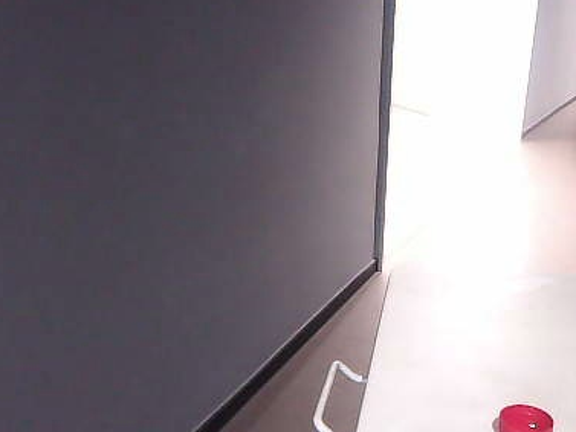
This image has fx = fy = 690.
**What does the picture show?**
A large dark panel fills the left side, with a white bent handle-like piece below it and a small round red object on a bright, pale surface at the lower right.

**What's the range from the camera to the red cap seen at [526, 426] (m)?**
Around 0.41 meters

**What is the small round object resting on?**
A pale, flat surface

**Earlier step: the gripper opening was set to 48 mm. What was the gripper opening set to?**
The gripper opening was set to 48 mm.

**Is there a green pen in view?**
No, there is no green pen in view.

